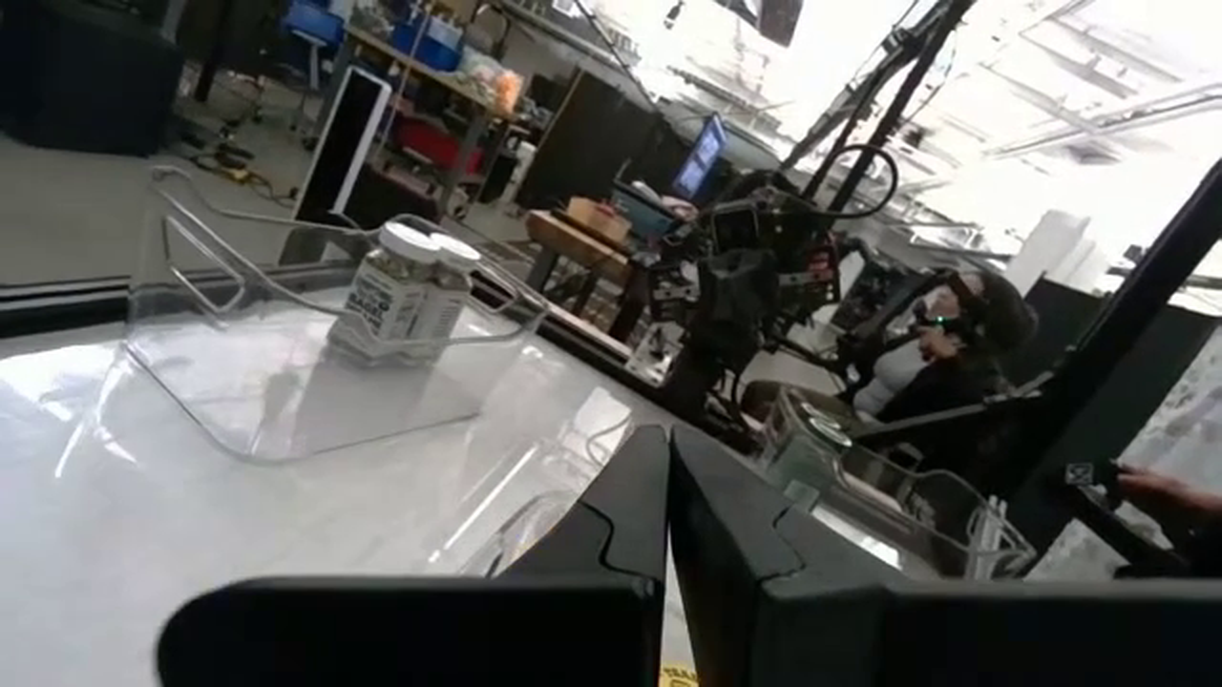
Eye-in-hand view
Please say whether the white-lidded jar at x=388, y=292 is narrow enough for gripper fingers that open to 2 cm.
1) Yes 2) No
2)
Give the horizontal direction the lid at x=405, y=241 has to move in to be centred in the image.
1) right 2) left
1)
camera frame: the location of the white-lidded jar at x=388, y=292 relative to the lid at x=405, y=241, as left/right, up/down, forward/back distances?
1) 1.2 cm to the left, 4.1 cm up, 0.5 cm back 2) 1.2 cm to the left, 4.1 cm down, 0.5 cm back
2)
